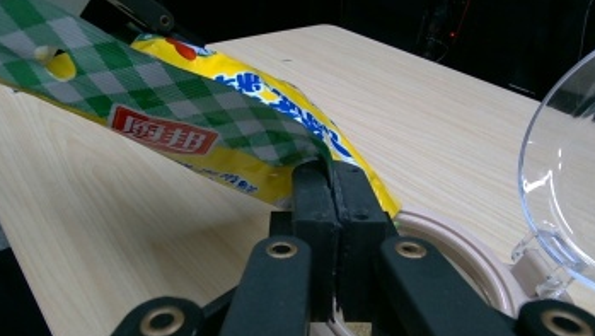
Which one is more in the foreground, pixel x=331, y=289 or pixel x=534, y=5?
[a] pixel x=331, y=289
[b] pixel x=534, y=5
[a]
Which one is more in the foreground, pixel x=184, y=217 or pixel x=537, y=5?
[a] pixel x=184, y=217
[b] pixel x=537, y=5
[a]
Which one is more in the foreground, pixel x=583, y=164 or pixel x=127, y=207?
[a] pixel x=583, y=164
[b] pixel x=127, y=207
[a]
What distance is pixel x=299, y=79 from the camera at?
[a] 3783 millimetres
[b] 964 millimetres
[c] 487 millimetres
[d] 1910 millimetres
[c]
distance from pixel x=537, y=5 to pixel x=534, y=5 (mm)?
15 millimetres
